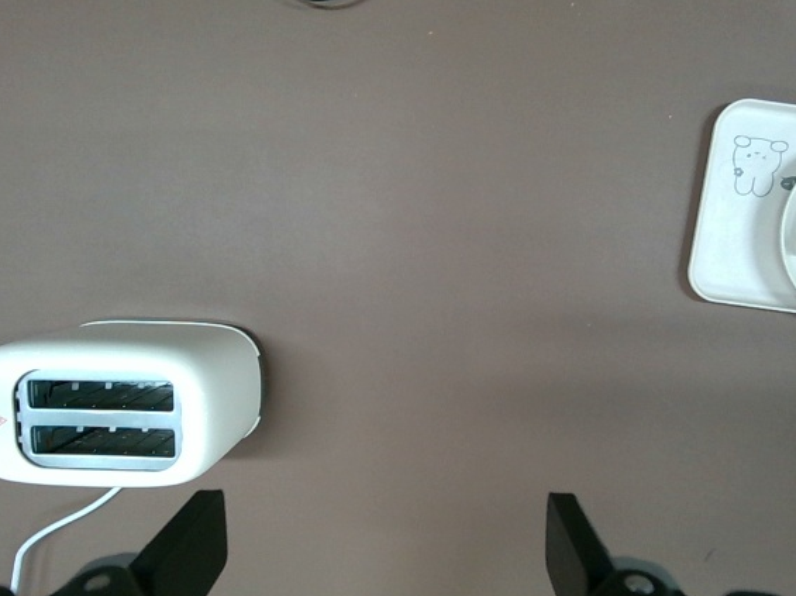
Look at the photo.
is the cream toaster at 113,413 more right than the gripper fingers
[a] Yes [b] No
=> [b]
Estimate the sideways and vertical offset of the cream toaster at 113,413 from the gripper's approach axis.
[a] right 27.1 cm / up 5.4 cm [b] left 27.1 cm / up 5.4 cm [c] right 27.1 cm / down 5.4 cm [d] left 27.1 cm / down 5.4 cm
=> [d]
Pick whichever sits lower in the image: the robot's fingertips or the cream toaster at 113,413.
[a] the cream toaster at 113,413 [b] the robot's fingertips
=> [b]
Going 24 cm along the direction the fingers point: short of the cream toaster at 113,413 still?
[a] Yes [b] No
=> [a]
